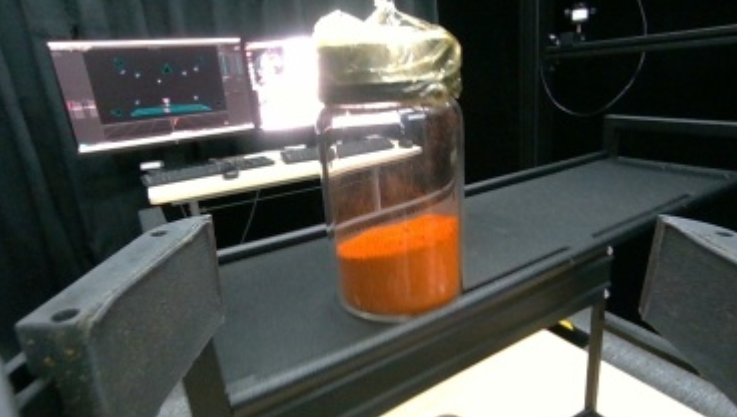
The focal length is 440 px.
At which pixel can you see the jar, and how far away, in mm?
(397,207), 158 mm

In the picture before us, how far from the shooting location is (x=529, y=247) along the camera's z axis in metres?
0.213

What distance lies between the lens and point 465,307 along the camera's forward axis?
17.2cm

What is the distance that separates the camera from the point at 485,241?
0.741ft

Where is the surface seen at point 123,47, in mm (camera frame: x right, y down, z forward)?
(-825, -543, 1490)

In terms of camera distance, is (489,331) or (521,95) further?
(521,95)

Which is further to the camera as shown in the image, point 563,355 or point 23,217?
point 23,217

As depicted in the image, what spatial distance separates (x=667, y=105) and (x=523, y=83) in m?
0.371

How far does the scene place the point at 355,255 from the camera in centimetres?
16.9

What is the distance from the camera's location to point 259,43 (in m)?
1.657

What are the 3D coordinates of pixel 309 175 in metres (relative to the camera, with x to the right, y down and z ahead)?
(-0.182, -0.103, 1.366)

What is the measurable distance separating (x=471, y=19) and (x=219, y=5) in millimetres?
1783

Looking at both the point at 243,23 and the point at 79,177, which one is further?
the point at 243,23

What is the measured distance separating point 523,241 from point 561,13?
1.149m

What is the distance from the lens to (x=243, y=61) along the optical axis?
1.647 meters

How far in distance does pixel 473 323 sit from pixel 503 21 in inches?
47.84

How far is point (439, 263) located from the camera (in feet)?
0.550

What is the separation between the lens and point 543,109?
47.13 inches
